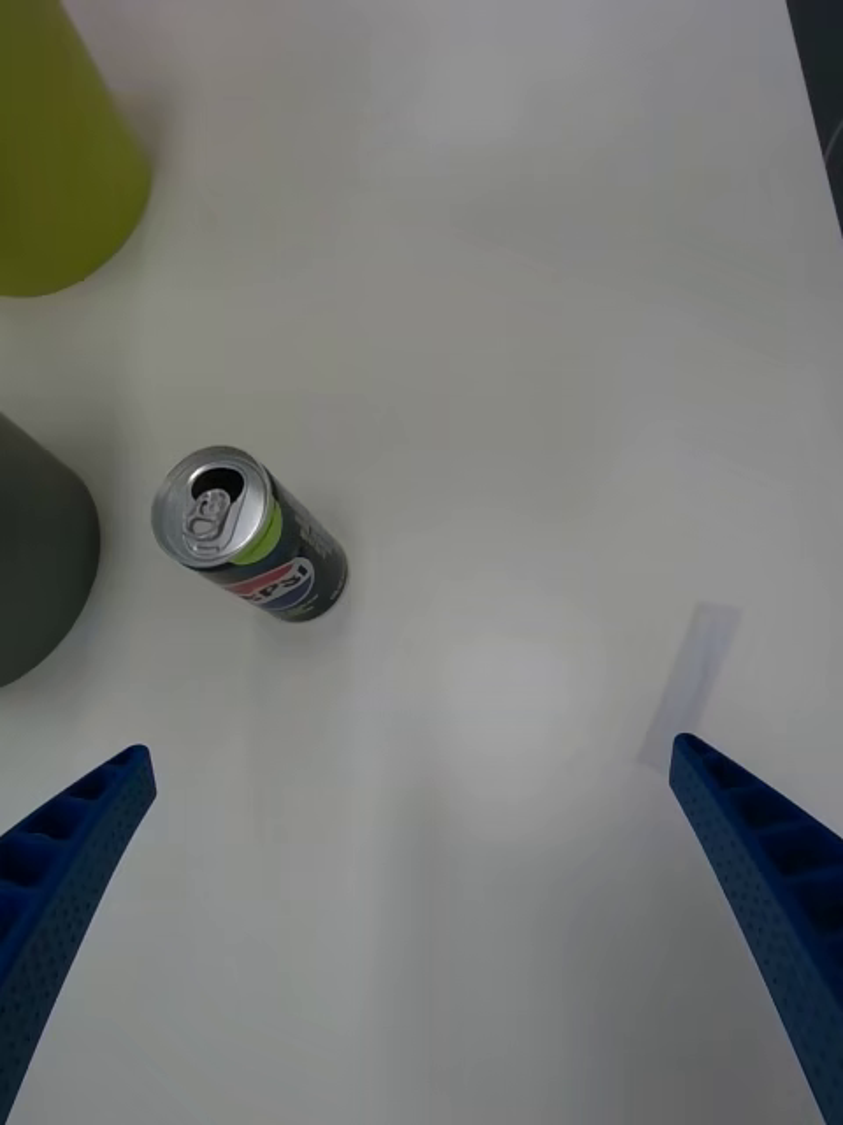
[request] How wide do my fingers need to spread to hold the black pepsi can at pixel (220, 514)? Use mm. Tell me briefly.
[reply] Roughly 48 millimetres.
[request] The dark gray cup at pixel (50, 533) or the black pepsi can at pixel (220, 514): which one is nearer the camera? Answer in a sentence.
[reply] That's the black pepsi can.
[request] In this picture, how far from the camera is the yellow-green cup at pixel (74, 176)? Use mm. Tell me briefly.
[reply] Roughly 424 millimetres from the viewpoint.
